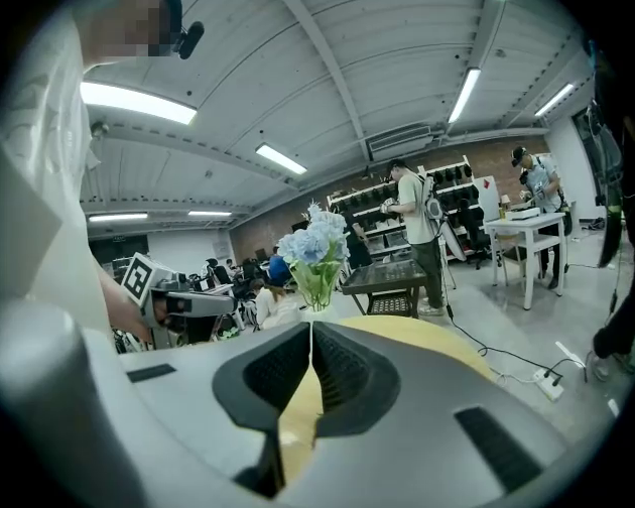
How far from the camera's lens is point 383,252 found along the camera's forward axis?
294.8 cm

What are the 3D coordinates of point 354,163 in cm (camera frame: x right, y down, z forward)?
(91.7, -222.6, 338.0)

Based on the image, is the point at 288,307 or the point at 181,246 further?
the point at 181,246

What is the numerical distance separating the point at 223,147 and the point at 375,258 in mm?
3421

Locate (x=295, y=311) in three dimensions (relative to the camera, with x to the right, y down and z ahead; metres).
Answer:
(-0.220, 0.593, 1.495)

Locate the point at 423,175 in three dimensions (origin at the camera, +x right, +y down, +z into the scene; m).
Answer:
(2.000, -1.451, 2.331)

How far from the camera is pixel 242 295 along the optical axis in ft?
9.112

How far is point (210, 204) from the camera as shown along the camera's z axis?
3.600m

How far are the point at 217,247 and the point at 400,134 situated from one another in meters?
6.134

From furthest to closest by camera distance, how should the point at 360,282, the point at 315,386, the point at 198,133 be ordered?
the point at 198,133 > the point at 360,282 > the point at 315,386

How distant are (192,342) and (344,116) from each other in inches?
116.88

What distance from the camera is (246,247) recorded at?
517.0cm

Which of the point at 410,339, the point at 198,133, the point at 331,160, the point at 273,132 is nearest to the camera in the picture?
the point at 410,339

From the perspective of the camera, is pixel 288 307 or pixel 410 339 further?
pixel 288 307

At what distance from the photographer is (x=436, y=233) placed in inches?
48.44

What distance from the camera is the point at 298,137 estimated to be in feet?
7.304

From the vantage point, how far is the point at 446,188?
2.243m

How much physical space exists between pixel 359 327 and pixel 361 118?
2.977 meters

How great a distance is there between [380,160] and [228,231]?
5.494 m

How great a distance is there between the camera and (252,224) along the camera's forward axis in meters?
4.941

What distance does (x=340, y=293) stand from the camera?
2.923 m

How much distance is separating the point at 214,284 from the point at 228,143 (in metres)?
2.228

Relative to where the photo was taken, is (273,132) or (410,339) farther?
(273,132)
